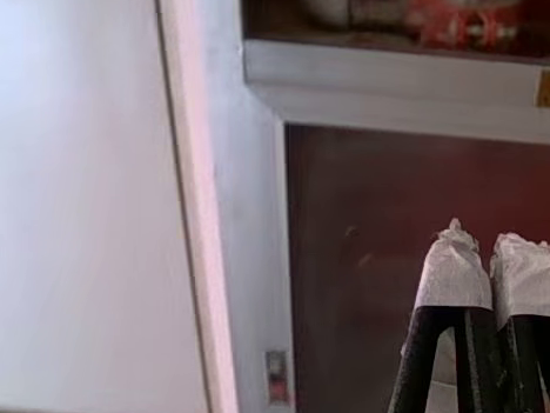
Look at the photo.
Prompt: Please identify which of the spot at pixel (234,132) and the spot at pixel (68,171) is nearest the camera.
[1] the spot at pixel (234,132)
[2] the spot at pixel (68,171)
Response: 1

Prompt: How far apart, point to point, are the spot at pixel (68,171) and the spot at pixel (259,186)?
[1] 41 cm
[2] 29 cm
[3] 58 cm
Response: 1

Prompt: Compute the depth of the spot at pixel (131,198) in camera coordinates.
[1] 75 cm
[2] 109 cm
[3] 158 cm
Response: 2

Prompt: Figure out whether the spot at pixel (174,152) or the spot at pixel (216,371) is nearer the camera.
[1] the spot at pixel (216,371)
[2] the spot at pixel (174,152)
Response: 2

Prompt: Please report the distance between the lens and the spot at pixel (438,180).
[1] 45 cm
[2] 72 cm
Response: 2

Prompt: Has the spot at pixel (259,186) got more than 50 cm of space between it and the camera?
[1] No
[2] Yes
Response: 2

